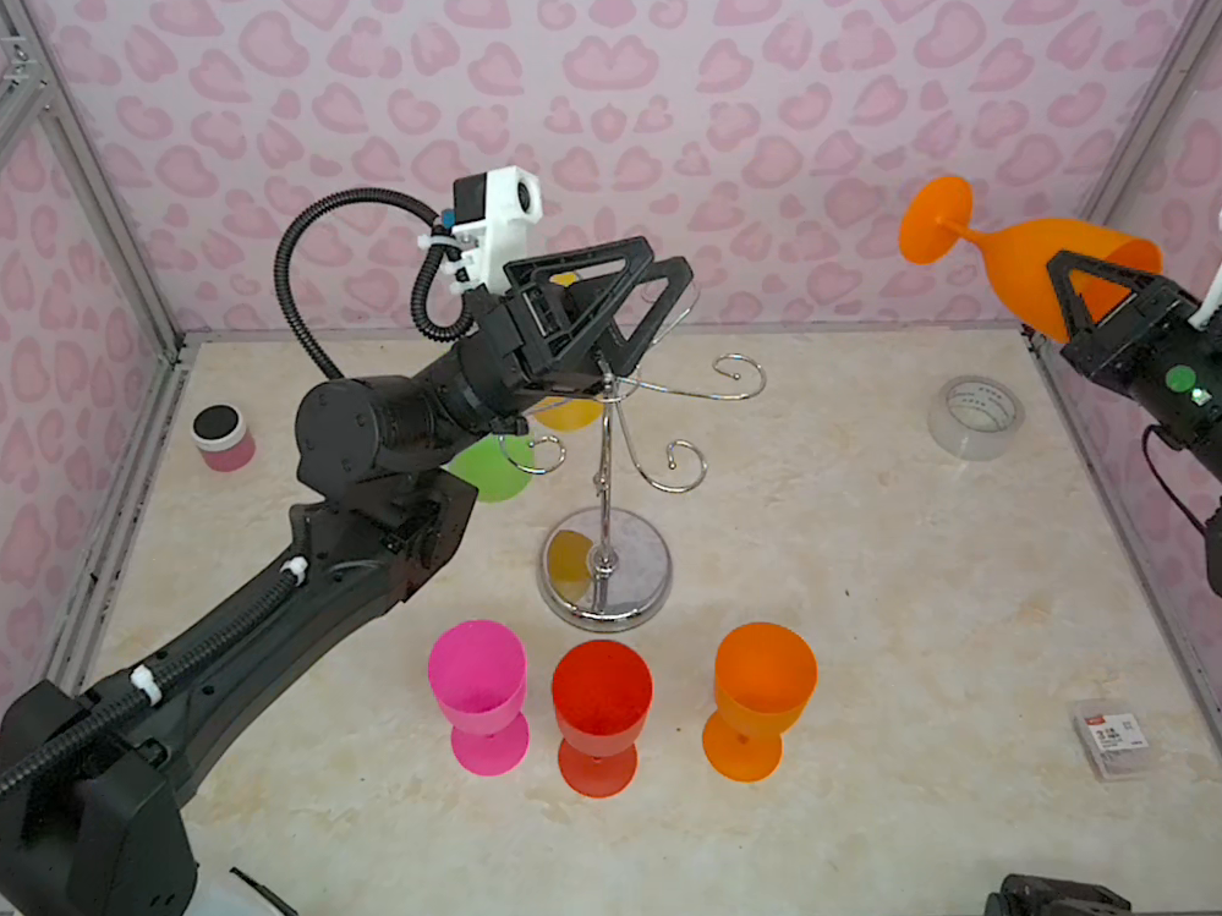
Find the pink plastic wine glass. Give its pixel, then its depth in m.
(478, 673), 0.793 m
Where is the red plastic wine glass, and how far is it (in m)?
(602, 690), 0.752 m
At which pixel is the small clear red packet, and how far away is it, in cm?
(1117, 744), 85.3 cm
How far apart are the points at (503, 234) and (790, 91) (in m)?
0.594
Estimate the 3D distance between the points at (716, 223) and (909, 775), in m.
0.654
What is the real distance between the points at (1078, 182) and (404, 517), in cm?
95.1
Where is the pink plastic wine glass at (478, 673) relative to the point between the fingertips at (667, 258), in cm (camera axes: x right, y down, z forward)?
-12.9, 31.2, 28.5
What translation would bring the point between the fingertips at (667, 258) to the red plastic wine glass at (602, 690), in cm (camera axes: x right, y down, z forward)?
-2.4, 31.4, 24.3
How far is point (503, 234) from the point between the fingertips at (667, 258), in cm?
10.3
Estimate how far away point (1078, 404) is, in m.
1.197
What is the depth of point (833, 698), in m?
0.911
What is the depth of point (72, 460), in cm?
105.1
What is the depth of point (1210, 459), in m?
0.511
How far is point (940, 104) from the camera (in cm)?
101.7
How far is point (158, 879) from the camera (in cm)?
44.2
